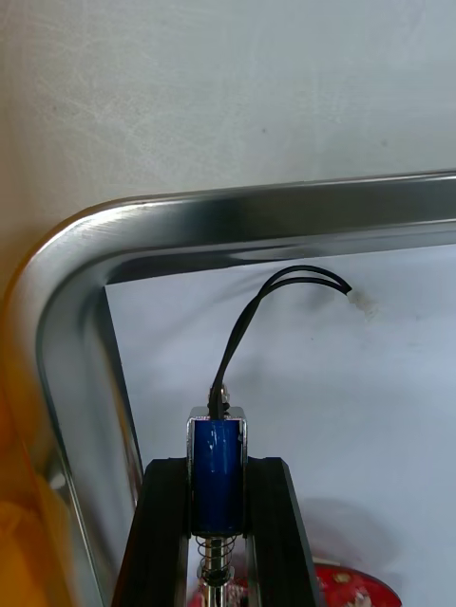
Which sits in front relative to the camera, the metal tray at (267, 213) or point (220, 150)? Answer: the metal tray at (267, 213)
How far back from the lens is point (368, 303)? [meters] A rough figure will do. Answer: roughly 0.12 meters
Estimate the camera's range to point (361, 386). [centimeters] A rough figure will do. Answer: roughly 13 centimeters
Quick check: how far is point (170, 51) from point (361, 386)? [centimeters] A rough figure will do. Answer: roughly 12 centimeters
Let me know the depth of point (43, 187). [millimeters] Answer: roughly 108 millimeters
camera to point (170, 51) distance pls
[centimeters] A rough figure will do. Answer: roughly 10 centimeters
